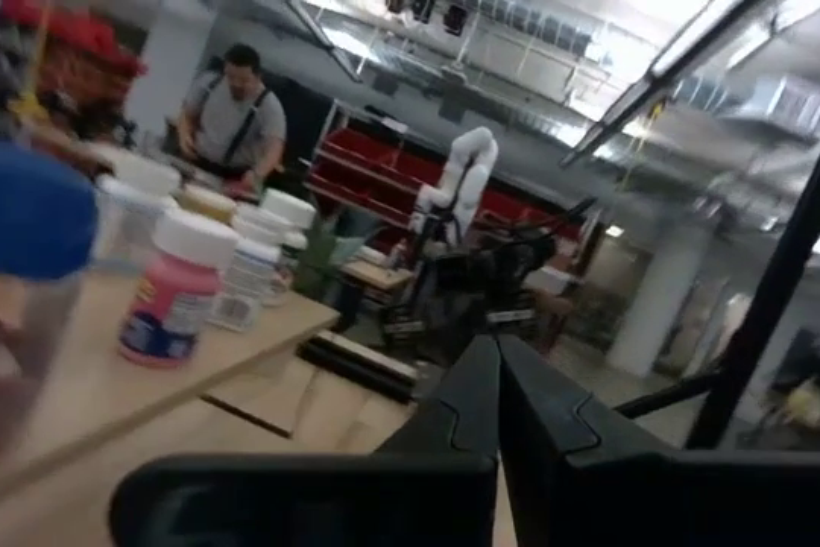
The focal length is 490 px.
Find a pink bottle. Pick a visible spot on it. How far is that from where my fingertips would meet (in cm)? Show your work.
Where the fingertips would meet: pixel (501, 363), depth ≈ 11.0 cm
Pink bottle: pixel (195, 240), depth ≈ 24.9 cm
Ahead = object depth − fingertip depth = 24.9 − 11.0 = 13.9 cm
Right of the fingertips ≈ -14.3 cm
Down from the fingertips ≈ -3.8 cm
Straight-line distance = √(ahead² + right² + down²) = √(13.9² + (-14.3)² + (-3.8)²) = 20.3 cm
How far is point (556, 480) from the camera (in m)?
0.064
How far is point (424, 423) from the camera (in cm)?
6.6
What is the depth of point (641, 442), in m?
0.062
